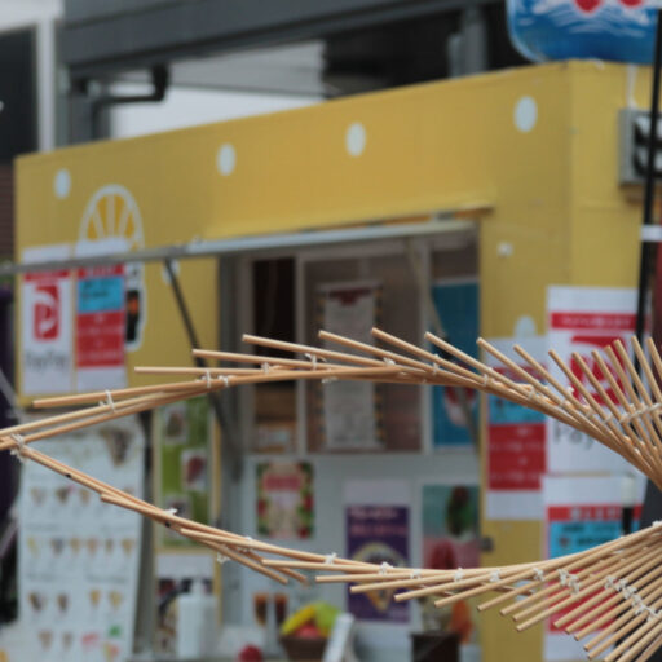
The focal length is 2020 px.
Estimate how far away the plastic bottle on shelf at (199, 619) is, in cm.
653.1
